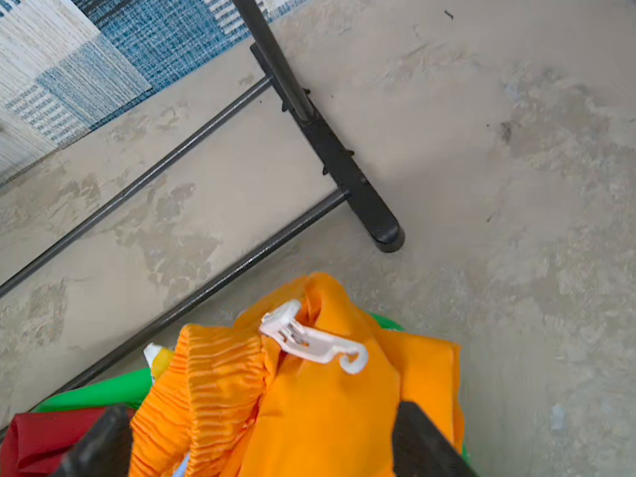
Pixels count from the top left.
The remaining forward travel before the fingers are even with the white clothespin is 3.5 in.
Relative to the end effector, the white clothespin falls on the right.
